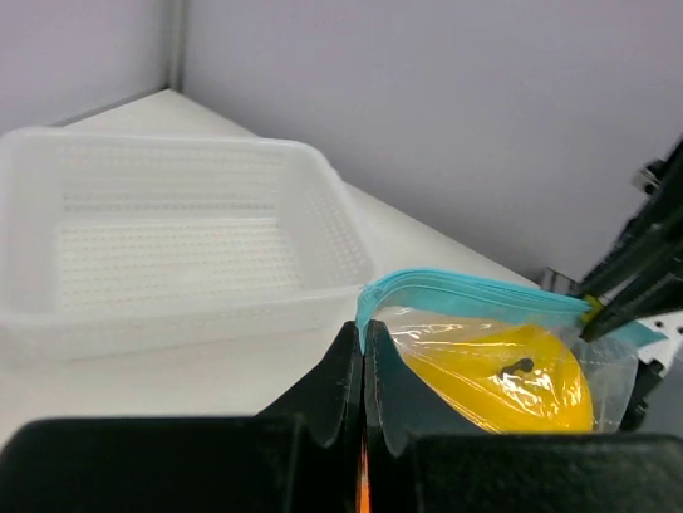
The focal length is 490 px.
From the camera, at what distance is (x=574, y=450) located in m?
0.03

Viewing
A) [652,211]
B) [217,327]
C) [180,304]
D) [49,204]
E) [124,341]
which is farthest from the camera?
[49,204]

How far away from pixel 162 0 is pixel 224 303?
60.3cm

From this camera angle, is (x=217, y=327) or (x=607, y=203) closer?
(x=217, y=327)

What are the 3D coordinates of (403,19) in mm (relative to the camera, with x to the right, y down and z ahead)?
(85, -324, 674)

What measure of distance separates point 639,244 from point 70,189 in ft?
1.85

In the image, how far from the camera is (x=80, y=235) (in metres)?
0.56

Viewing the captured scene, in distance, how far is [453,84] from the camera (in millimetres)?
690

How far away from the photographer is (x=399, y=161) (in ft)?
2.58

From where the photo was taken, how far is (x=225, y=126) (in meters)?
0.82

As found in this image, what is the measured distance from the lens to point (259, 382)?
48.9 cm

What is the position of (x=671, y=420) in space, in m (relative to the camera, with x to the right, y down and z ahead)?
(0.422, 0.210, 0.600)

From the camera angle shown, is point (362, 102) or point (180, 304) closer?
point (180, 304)

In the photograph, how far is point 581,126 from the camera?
0.64 m

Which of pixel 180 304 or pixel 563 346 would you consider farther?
pixel 180 304

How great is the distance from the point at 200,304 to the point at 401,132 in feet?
1.54

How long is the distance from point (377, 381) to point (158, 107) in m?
0.82

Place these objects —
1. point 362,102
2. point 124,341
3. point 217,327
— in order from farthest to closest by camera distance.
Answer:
point 362,102 → point 217,327 → point 124,341

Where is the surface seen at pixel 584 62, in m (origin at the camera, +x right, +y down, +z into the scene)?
(0.304, -0.243, 0.604)

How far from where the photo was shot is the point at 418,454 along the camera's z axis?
33 millimetres

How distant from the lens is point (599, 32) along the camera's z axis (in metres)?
0.58

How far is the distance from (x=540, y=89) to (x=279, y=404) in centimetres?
66.8

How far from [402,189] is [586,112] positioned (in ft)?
0.97
